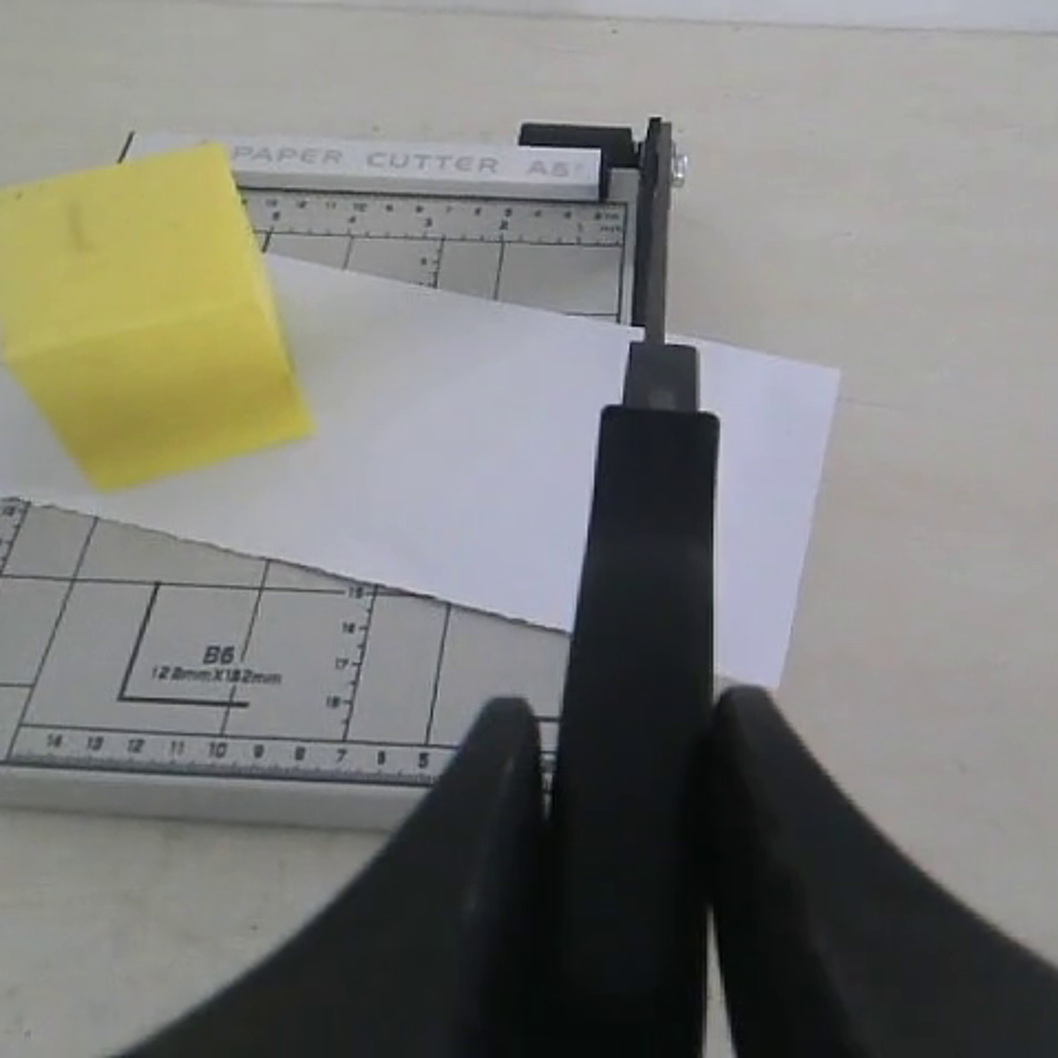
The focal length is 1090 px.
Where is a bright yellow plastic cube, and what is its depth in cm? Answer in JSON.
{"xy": [140, 323], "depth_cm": 26.4}
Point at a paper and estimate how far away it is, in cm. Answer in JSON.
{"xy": [438, 482], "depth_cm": 30.7}
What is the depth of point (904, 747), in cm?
29.9
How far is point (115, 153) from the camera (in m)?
0.444
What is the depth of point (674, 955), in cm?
10.6
